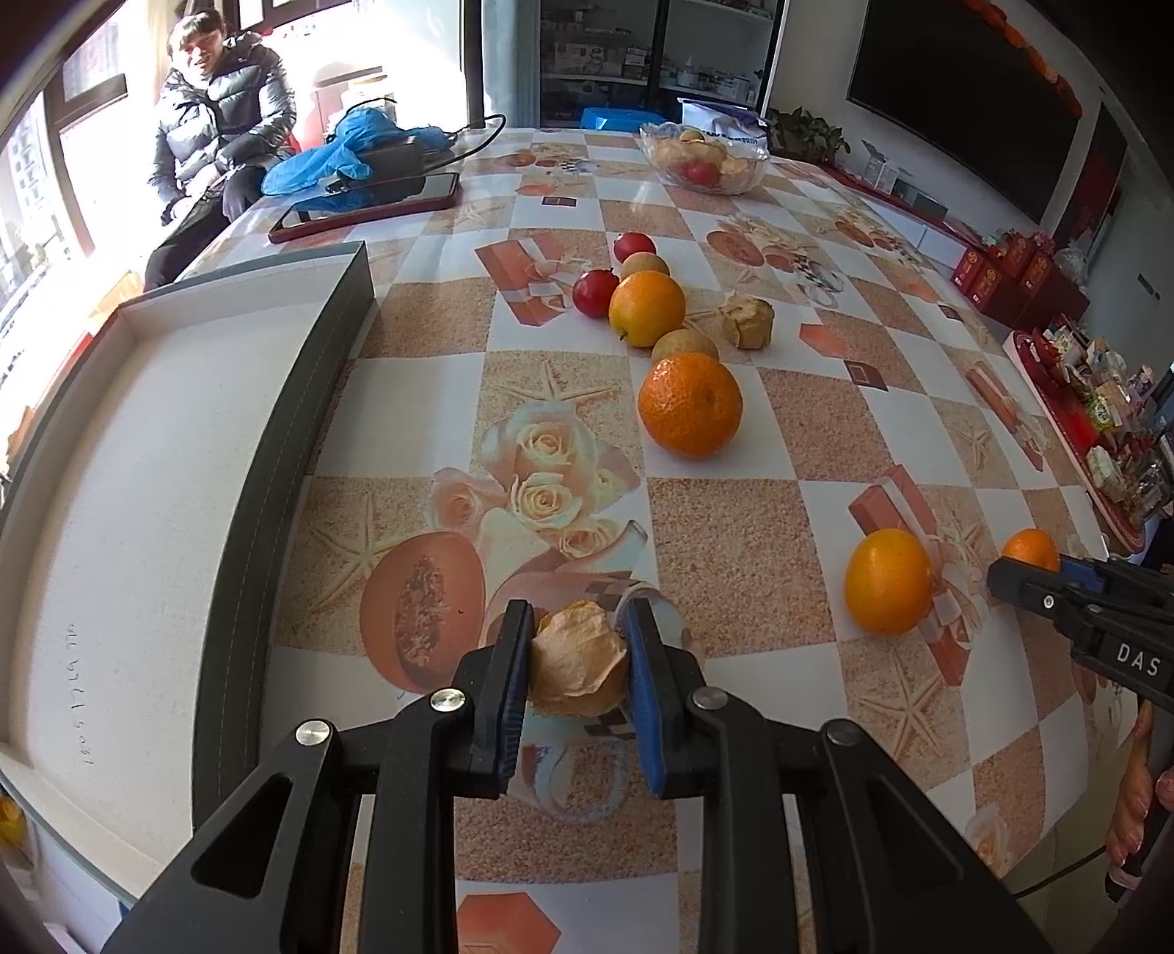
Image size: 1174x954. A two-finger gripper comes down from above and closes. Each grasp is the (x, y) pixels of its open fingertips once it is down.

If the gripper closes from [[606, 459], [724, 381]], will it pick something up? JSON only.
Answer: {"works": true}

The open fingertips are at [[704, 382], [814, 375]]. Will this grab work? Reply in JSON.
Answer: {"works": false, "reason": "finger_hits_object"}

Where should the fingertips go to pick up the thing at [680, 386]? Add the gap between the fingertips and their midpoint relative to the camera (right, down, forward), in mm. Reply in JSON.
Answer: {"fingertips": [[609, 397], [755, 456]], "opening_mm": 60, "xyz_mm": [40, -28, 164]}

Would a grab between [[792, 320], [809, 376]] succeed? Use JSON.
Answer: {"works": false, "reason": "misses"}

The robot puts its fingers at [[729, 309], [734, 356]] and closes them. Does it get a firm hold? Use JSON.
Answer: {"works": true}

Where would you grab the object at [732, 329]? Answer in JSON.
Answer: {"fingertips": [[699, 332], [784, 336]]}

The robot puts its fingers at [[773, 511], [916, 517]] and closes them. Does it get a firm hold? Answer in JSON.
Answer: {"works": false, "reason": "misses"}

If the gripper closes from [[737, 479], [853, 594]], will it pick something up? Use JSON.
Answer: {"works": false, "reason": "finger_hits_object"}

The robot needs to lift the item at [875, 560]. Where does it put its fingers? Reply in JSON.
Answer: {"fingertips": [[825, 531], [920, 645]]}

